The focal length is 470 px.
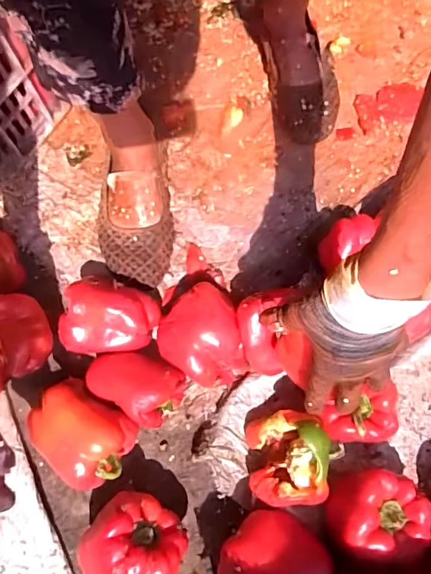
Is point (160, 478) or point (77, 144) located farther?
point (77, 144)

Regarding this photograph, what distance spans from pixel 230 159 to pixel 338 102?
0.176 m

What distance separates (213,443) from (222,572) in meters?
0.123

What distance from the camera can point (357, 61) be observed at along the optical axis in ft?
2.308

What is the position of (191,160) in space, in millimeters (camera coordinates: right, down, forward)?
(-32, -174, 662)

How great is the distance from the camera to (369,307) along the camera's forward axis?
32.9 cm

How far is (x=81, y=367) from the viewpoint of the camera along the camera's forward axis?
0.587m

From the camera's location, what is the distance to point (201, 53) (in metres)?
0.728

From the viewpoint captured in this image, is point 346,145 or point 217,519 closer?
point 217,519

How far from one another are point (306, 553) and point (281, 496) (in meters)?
0.055

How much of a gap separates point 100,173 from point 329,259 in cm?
33.5

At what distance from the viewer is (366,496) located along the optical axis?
43.8cm

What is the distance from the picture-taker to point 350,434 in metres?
0.475

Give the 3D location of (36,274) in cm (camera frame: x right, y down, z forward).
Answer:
(-22.6, -1.6, 61.5)

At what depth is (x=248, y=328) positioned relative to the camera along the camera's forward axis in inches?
20.27

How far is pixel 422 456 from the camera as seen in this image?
1.698ft

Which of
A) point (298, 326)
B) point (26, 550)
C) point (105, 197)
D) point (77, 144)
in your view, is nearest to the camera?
point (298, 326)

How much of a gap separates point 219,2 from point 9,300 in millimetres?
560

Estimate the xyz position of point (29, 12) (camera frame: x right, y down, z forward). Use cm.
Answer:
(-12.4, -18.5, 33.5)

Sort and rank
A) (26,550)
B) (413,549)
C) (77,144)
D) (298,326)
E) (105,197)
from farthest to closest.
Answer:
1. (77,144)
2. (105,197)
3. (26,550)
4. (413,549)
5. (298,326)

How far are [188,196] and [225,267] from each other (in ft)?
0.378

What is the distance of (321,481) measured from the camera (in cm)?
44.6

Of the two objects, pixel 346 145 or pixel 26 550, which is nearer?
pixel 26 550
